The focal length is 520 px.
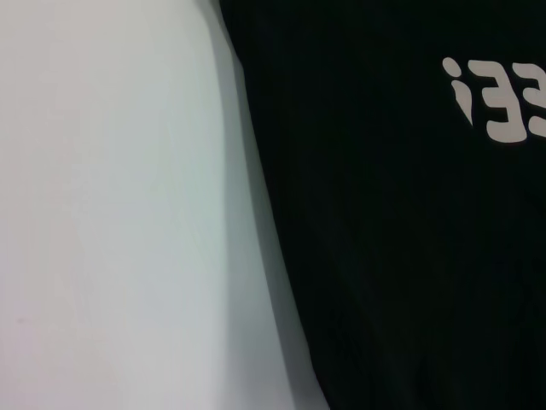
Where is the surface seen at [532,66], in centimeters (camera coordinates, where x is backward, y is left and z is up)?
(-32.5, -16.4, 8.8)

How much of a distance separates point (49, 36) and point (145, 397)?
0.139 meters

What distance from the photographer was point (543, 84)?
0.322 metres

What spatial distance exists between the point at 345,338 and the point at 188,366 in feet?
0.210

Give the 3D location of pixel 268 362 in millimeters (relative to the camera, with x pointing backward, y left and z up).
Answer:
(-202, 0, -60)

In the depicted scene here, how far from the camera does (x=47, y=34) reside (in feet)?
0.660

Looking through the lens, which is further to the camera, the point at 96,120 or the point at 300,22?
the point at 300,22

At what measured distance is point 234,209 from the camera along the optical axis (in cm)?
21.5

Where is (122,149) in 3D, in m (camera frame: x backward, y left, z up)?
(-0.201, 0.056, 0.022)

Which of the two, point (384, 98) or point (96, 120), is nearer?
point (96, 120)

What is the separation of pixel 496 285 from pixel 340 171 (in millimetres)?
95

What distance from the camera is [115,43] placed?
0.213m

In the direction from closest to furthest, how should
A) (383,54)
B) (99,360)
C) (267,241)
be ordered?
(99,360), (267,241), (383,54)

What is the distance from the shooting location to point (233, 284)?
205 mm

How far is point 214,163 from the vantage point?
0.714 ft

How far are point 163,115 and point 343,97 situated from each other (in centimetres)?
8.8

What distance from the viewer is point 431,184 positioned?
25.5 cm

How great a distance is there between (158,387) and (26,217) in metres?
0.074

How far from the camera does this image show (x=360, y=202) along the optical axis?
23.4 centimetres

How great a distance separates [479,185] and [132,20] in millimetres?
185

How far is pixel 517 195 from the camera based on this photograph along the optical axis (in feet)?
0.915

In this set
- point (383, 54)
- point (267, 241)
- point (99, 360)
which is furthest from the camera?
point (383, 54)
